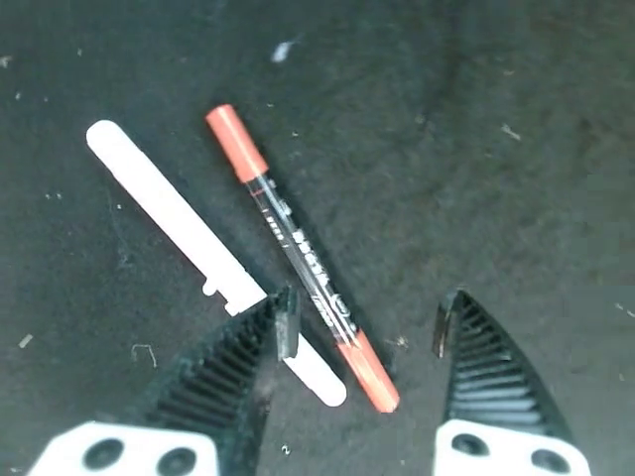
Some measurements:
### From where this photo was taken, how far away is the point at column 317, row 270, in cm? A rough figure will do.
Estimated at 19 centimeters.

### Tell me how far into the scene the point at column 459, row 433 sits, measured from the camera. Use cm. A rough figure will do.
It's 8 centimeters away.

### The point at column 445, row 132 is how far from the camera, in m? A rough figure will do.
0.18 meters, roughly.

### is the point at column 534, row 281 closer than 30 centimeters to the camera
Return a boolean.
true

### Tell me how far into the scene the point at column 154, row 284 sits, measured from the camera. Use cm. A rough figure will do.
It's 19 centimeters away.

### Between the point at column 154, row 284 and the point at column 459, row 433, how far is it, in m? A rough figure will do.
Around 0.15 meters.

